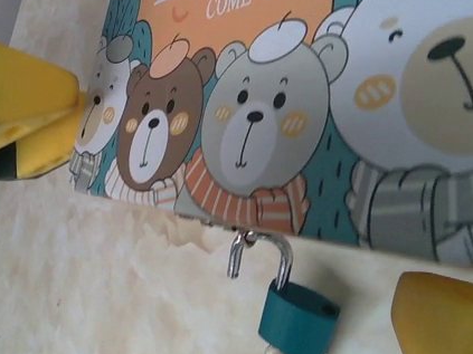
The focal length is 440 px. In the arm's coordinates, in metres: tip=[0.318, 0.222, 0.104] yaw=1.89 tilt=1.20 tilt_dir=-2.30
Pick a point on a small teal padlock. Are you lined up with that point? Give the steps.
Small teal padlock: at (299, 323)
Going straight down, the gripper lands at: (244, 302)
Offset right in the picture ≈ -0.025 m, ignoring height (the point only appears right of the landing spot because of the viewpoint)
Offset up in the picture ≈ -0.001 m
Picture right, in the arm's axes = (cos(yaw), sin(yaw)) = (cos(1.89), sin(1.89)) = (-0.314, 0.949)
Picture up, in the arm's axes = (-sin(yaw), cos(yaw)) = (-0.949, -0.314)
Move = offset right · picture right + offset up · picture up = -0.025 · (-0.314, 0.949) + (-0.001) · (-0.949, -0.314) = (0.009, -0.023) m
Goal = tip + move = (0.318, 0.222) + (0.009, -0.023) = (0.327, 0.199) m
Distance to move = √(0.009² + (-0.023)²) = 0.025 m
Lined up (within 0.02 m)? 0.025 ≥ 0.02, so no
